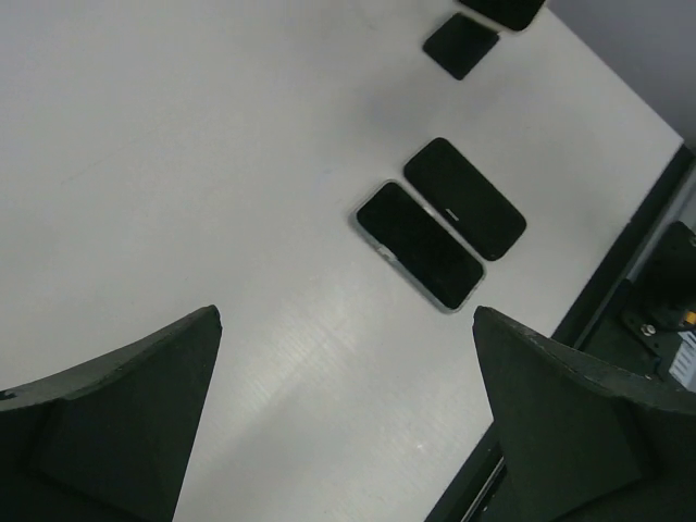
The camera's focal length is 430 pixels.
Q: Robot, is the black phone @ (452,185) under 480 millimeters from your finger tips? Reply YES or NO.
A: YES
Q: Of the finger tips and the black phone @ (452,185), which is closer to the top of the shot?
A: the black phone @ (452,185)
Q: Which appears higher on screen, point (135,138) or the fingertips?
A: point (135,138)
